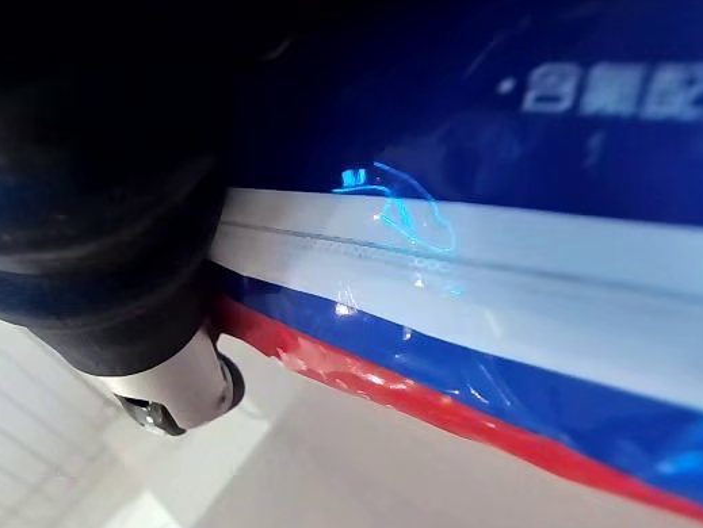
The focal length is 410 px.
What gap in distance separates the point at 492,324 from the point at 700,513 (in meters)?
0.046

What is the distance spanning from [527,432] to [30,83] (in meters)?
0.117

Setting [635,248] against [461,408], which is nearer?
[635,248]

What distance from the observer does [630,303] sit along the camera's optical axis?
66 millimetres

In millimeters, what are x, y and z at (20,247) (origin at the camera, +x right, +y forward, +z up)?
(-73, 84, 4)

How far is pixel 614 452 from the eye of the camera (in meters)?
0.074

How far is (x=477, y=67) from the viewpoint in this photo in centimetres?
7.6

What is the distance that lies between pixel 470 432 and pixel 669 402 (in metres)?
0.040

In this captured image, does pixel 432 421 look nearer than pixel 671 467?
No

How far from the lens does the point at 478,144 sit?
75mm

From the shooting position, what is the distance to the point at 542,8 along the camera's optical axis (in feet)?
0.222

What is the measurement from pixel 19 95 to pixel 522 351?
4.05 inches

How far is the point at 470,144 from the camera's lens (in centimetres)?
7.6

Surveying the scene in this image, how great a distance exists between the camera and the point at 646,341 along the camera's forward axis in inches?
2.65

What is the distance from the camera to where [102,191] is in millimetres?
83

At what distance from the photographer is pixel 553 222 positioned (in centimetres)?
6.7

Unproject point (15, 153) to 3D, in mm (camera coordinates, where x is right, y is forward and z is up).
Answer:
(-63, 73, 21)

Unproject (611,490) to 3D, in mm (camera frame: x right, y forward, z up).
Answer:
(49, 80, -43)

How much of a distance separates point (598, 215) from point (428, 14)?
1.87 inches
